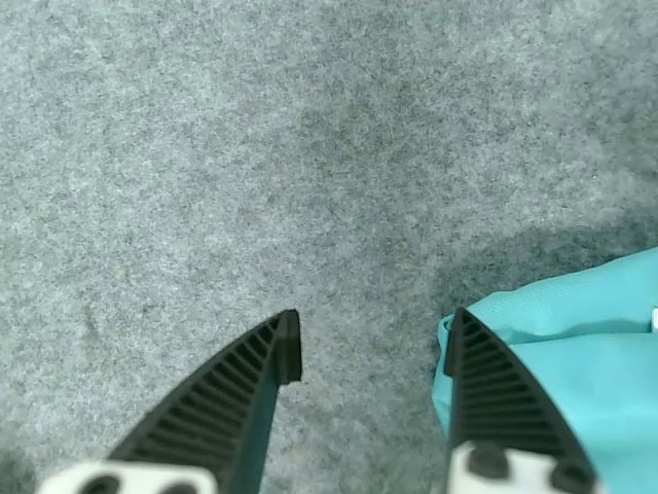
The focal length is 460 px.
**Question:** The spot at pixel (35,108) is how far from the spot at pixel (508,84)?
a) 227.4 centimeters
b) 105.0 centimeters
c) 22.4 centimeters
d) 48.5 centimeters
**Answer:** c

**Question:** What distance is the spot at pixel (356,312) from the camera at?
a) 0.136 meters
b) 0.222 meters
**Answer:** b

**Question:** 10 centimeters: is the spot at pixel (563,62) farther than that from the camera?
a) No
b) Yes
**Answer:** b

